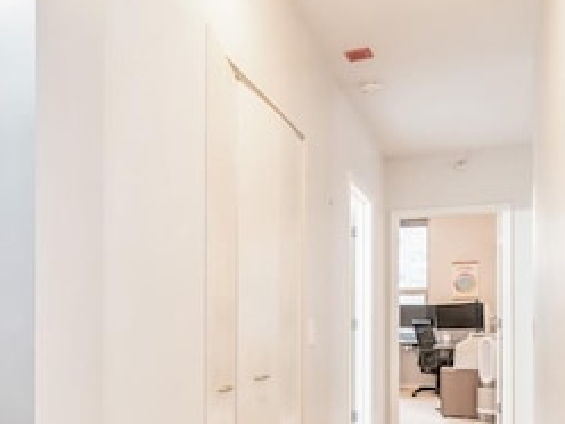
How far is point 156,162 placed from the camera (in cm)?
175

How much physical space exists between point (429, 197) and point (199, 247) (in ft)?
15.2

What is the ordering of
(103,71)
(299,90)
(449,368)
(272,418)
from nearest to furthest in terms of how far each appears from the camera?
(103,71) < (272,418) < (299,90) < (449,368)

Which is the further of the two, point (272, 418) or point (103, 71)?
point (272, 418)

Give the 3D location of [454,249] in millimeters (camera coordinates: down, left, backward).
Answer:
(643, -2507, -10352)

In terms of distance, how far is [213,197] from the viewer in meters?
2.12

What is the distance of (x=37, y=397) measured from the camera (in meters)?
1.15

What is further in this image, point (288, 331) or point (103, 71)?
point (288, 331)

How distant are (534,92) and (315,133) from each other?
4.91 feet

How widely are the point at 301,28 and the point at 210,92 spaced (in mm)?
1523

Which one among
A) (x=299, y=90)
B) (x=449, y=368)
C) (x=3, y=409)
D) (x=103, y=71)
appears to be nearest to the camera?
(x=3, y=409)

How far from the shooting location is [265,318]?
8.73 ft

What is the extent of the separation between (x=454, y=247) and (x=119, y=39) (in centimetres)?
926

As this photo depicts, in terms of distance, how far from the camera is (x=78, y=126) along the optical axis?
4.53 ft

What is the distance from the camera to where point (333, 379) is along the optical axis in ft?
13.1

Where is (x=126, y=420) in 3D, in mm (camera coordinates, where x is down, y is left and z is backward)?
(515, 386, -1498)

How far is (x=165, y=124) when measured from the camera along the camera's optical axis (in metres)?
1.82

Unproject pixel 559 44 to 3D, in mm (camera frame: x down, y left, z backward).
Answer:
(-583, -978, -2690)

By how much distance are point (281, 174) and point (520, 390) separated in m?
3.83

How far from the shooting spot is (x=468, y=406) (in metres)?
7.66

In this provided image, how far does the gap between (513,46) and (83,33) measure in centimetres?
321

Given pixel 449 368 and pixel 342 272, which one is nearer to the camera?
pixel 342 272

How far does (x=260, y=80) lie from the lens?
2.80 meters
